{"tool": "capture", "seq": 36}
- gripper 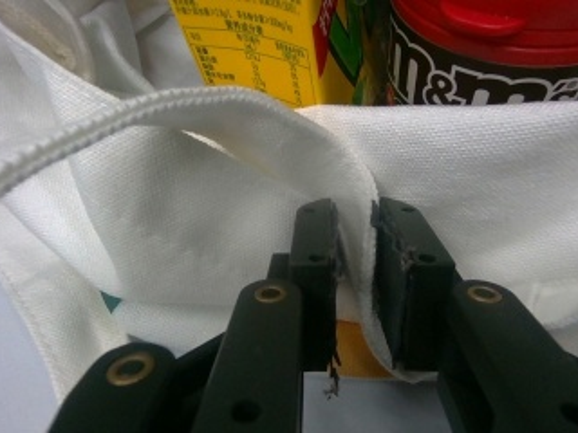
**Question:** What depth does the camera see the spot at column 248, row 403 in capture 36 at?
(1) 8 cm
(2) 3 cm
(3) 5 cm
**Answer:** 3

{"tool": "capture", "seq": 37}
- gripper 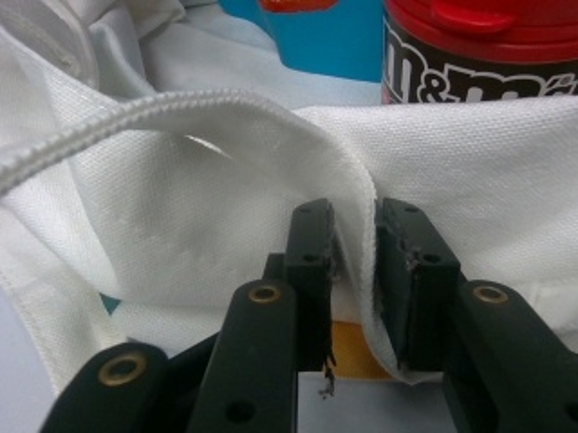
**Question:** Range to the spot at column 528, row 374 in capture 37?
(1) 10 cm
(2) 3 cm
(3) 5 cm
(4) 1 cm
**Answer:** 3

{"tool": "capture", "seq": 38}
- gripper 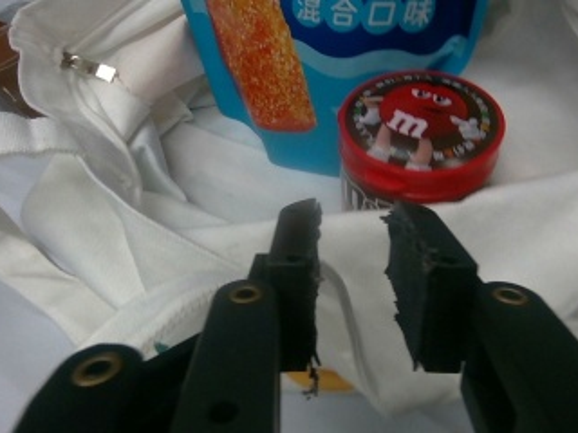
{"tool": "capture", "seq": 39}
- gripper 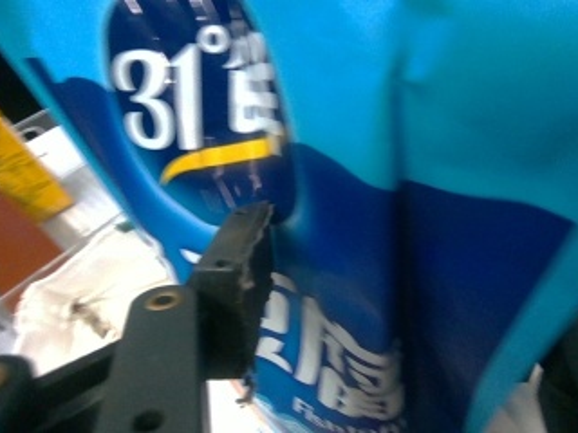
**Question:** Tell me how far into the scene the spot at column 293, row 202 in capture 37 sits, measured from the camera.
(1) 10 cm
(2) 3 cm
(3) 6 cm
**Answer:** 1

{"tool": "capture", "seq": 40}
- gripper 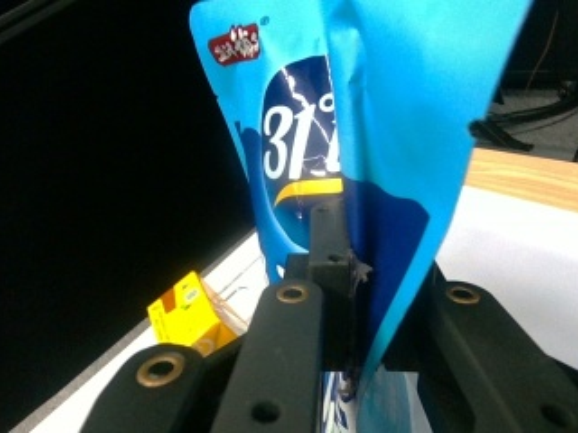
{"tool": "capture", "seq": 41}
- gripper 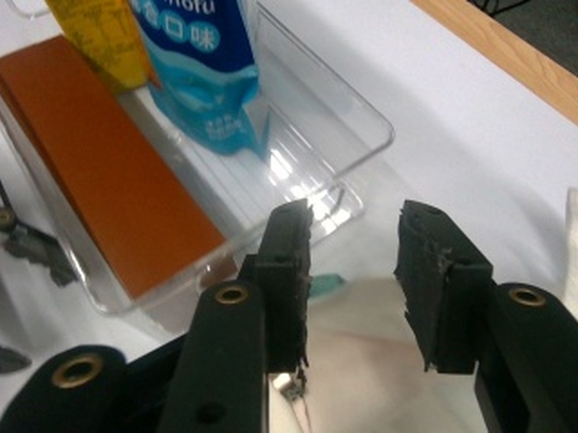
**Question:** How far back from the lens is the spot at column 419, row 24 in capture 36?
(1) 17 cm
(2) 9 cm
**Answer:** 2

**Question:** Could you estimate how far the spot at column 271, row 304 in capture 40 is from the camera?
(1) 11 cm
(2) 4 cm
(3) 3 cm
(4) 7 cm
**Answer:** 4

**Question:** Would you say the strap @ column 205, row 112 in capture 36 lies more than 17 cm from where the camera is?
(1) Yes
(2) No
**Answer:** 2

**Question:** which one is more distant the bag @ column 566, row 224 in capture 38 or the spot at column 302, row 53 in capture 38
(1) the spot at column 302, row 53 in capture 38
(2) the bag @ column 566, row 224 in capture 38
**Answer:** 1

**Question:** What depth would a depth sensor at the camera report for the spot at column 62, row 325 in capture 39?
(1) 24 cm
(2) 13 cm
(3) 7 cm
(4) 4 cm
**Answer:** 1

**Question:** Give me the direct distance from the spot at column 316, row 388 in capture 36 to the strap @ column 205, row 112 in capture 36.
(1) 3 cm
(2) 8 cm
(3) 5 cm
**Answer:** 2

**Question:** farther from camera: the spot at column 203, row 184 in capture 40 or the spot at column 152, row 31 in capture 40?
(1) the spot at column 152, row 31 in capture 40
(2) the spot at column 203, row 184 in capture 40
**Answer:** 2

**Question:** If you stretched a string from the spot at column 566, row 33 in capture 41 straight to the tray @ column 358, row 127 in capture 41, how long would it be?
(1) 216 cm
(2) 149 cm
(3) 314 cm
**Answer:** 2

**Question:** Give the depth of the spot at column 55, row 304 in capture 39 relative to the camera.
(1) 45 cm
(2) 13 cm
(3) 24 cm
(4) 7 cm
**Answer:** 3

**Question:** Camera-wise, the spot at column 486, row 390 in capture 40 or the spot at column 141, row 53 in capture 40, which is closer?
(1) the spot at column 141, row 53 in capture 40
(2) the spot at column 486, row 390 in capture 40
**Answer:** 2

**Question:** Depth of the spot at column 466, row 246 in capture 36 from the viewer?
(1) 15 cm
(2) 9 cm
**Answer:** 2

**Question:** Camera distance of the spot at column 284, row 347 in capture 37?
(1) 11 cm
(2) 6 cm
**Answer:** 2

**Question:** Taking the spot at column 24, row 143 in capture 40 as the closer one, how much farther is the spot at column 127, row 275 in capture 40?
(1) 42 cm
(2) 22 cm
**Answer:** 2

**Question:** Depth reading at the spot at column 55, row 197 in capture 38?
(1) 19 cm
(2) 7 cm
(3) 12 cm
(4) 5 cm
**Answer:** 1

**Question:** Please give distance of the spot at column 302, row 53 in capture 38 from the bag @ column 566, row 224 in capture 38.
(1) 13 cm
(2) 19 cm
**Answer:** 1

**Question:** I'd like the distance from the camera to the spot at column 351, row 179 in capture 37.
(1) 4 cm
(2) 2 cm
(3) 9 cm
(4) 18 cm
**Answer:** 3

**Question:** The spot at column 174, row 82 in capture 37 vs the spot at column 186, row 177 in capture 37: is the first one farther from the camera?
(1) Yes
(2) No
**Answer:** 1

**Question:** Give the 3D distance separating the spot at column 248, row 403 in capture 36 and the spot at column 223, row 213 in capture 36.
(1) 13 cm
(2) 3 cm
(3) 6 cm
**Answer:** 3

